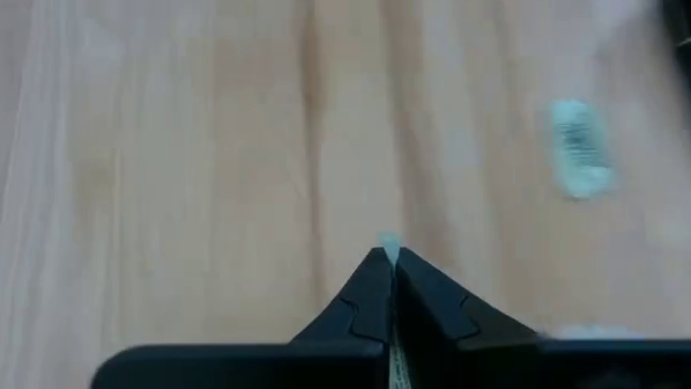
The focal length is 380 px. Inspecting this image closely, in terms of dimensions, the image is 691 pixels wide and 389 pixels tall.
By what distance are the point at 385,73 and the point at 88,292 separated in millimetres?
178

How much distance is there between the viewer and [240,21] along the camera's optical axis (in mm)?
206

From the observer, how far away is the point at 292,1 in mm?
212

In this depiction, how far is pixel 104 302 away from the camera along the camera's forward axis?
0.536 ft

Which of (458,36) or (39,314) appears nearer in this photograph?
(39,314)

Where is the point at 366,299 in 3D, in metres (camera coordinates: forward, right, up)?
(0.073, 0.004, -0.020)

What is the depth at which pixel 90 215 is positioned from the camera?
17.2 cm

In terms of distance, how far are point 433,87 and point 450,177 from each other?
2.07 inches

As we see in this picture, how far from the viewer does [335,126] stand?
0.639 ft

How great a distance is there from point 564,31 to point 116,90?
0.257m

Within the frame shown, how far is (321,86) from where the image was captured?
0.657 ft

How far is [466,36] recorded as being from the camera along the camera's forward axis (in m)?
0.217

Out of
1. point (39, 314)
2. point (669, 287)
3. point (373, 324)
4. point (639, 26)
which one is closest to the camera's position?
point (373, 324)

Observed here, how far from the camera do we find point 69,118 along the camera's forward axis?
18.3 cm

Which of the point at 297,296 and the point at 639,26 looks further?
the point at 639,26

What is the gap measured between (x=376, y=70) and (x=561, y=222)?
12.8 centimetres

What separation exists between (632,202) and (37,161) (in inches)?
11.93

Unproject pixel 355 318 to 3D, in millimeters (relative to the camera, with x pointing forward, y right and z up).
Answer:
(65, 2, -22)

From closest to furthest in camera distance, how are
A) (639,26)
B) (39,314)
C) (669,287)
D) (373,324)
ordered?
1. (373,324)
2. (39,314)
3. (669,287)
4. (639,26)

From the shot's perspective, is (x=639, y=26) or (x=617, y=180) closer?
(x=617, y=180)

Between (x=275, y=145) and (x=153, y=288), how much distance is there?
0.284 feet

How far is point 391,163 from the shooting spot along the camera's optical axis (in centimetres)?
19.3

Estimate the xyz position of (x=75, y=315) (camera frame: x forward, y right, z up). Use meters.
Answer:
(0.161, -0.116, -0.052)
